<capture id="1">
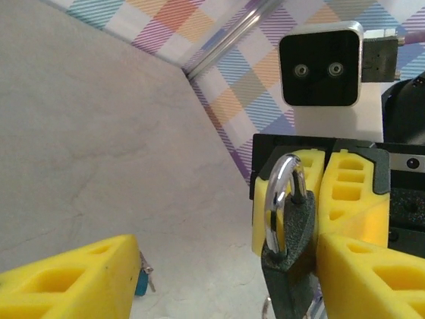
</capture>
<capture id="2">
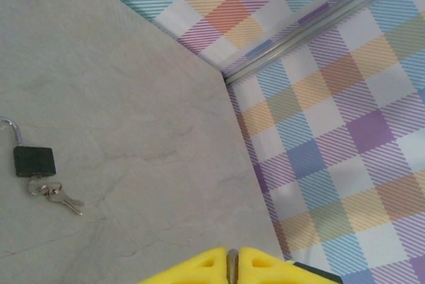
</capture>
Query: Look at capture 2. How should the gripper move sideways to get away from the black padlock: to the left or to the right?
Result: Right.
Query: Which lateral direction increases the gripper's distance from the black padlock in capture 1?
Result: Left.
